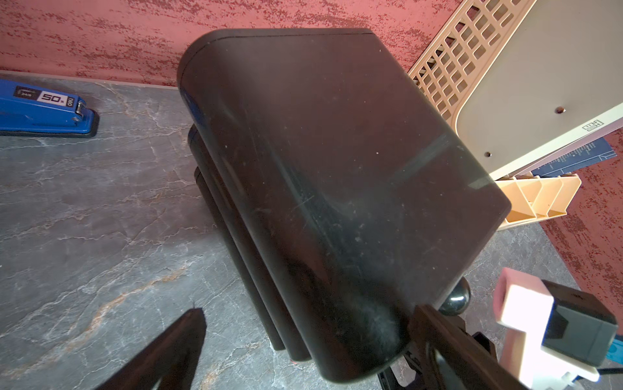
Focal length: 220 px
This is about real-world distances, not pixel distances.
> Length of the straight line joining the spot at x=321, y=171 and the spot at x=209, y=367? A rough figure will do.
22 cm
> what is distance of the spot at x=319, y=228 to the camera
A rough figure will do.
11 cm
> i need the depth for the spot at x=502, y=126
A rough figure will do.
32 cm
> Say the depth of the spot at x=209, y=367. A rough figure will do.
21 cm
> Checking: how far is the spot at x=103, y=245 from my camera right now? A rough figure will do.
22 cm
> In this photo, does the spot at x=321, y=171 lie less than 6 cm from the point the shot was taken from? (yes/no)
No
